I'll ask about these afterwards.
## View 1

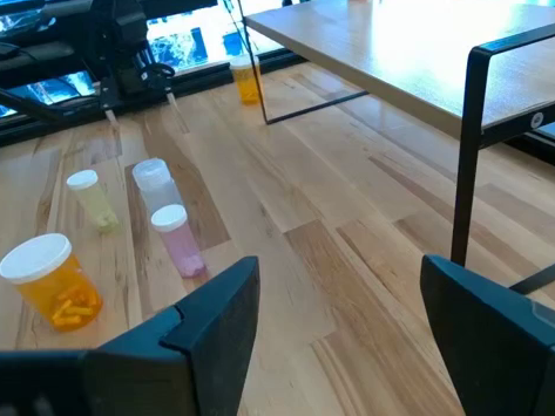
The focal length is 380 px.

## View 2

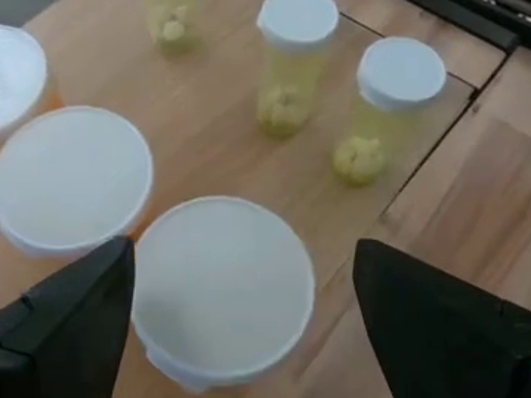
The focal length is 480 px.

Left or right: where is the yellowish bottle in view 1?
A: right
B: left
B
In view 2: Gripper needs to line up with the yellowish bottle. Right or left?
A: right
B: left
A
